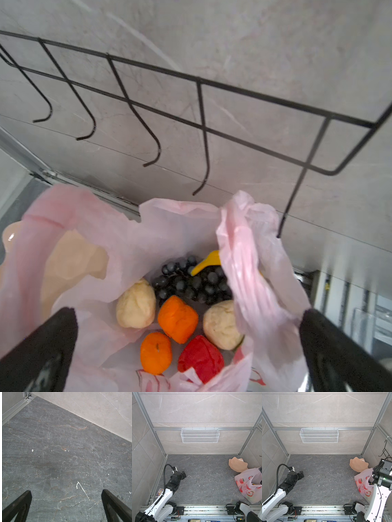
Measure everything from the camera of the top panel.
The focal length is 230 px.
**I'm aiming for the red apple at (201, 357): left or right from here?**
Right, as far as I can tell.

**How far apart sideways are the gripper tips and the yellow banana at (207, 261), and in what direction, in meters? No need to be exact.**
That's 0.04 meters right.

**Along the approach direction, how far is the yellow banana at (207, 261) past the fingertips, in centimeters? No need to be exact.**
The yellow banana at (207, 261) is 25 centimeters ahead.

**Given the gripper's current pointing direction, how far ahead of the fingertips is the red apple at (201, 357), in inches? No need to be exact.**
Still 6 inches.

